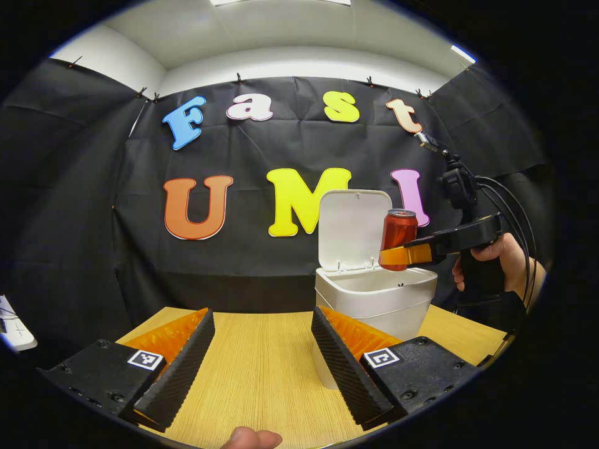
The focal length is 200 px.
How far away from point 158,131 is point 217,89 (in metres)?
0.382

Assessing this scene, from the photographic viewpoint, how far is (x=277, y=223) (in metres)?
0.728

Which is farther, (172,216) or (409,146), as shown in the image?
(409,146)

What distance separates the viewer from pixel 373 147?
2.617 feet

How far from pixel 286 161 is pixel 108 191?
2.446 feet

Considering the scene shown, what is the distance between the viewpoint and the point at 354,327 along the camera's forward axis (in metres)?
0.112

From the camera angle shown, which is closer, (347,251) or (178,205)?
(347,251)

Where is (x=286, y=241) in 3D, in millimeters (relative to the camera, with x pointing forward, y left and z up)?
(728, 46, -69)

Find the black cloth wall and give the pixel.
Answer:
(75, 206)

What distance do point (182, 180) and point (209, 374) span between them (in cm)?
75.6

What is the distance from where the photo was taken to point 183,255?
647mm

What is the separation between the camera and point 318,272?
0.388 metres

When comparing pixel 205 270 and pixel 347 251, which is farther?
pixel 205 270

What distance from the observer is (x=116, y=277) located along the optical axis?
20.21 inches

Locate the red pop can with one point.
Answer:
(397, 232)

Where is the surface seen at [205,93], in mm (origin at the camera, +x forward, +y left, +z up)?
(707, 427, 759)

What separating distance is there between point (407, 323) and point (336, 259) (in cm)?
22.0

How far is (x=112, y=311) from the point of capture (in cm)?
44.3

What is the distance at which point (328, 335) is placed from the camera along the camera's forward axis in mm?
107

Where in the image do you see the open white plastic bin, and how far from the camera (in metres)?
(375, 293), 0.238 metres

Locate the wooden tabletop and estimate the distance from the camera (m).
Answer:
[255, 367], 0.345 m
